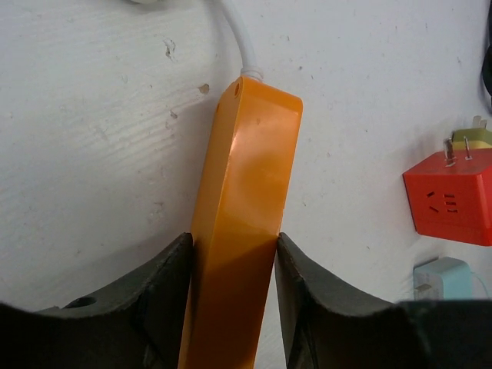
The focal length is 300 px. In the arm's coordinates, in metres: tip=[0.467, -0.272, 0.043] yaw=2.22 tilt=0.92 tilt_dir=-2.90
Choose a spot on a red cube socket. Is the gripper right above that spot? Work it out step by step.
Red cube socket: pixel (448, 190)
Spot straight below the gripper: (234, 236)
Offset right in the image ≈ 0.178 m
Offset up in the image ≈ 0.021 m
Image right, in the arm's axes = (cos(yaw), sin(yaw)) = (cos(2.22), sin(2.22)) = (-0.605, 0.797)
Image up, in the arm's axes = (-sin(yaw), cos(yaw)) = (-0.797, -0.605)
Move = offset right × image right + offset up × image up = 0.178 × (-0.605, 0.797) + 0.021 × (-0.797, -0.605) = (-0.124, 0.129) m
Goal = tip + move = (0.467, -0.272) + (-0.124, 0.129) = (0.343, -0.143) m
Length of the move = √((-0.124)² + 0.129²) = 0.179 m
Lined up (within 0.02 m)? 0.179 ≥ 0.02, so no
